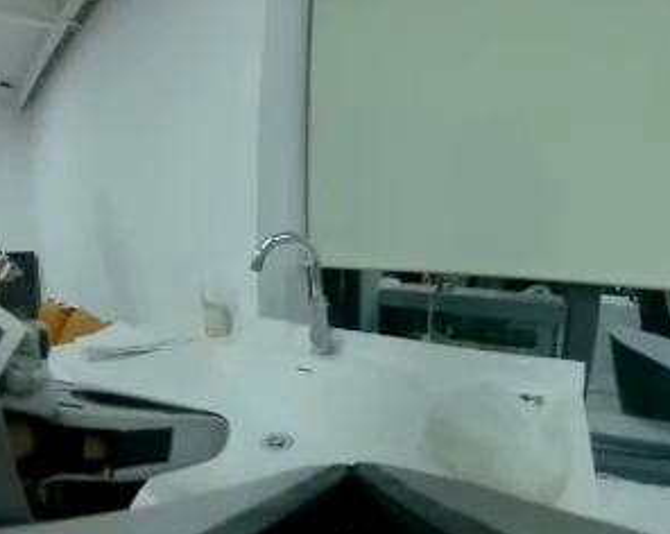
distance from camera to point column 118, row 315 (cm): 150.4
far object point column 494, row 295 vs point column 324, row 127: point column 494, row 295
nearest to cam (point column 528, row 446|point column 222, row 231): point column 528, row 446
line length point column 222, row 231 to point column 118, row 315 (cm): 94.3
distance from camera to point column 385, row 283 (cm): 158.4
distance from point column 528, row 446 to point column 324, row 127 (cm): 94.3
point column 494, row 295–point column 632, row 464 distance (cm): 79.4
point column 632, row 464 camera range (cm): 63.8
